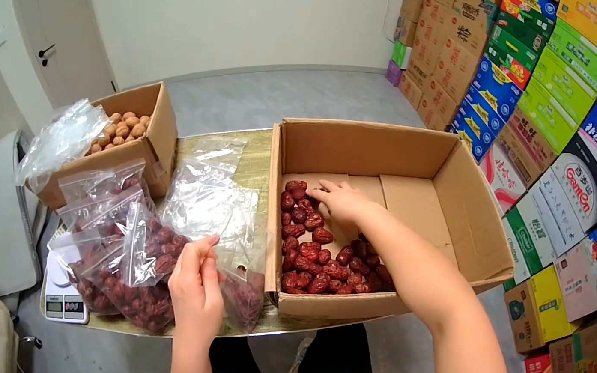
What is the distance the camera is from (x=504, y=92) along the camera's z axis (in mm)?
1162

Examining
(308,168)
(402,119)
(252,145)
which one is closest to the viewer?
(308,168)

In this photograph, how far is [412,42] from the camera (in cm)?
208.6

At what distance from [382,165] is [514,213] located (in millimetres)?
1172

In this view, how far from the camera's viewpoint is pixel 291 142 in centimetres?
53.4

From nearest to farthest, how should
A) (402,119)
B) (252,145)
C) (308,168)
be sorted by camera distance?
(308,168) < (252,145) < (402,119)

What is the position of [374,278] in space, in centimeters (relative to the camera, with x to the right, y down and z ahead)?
(14.5, 17.1, 45.8)

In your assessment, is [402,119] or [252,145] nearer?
[252,145]

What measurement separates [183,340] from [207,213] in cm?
32.8

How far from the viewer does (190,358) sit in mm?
243

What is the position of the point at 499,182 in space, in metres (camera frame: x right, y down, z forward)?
(1.211, -0.060, 1.252)

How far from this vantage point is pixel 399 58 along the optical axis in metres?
2.24

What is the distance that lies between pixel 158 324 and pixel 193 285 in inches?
8.99

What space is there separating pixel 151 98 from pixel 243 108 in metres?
1.49

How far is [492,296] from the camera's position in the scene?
1.08 metres

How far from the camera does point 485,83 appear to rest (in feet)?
4.20

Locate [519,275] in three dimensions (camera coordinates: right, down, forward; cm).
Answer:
(121.6, 44.3, 99.9)

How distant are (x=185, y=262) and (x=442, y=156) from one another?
0.57 meters

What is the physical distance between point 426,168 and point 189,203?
56.1 cm

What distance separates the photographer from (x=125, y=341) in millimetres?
903

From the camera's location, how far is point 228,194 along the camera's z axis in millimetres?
580
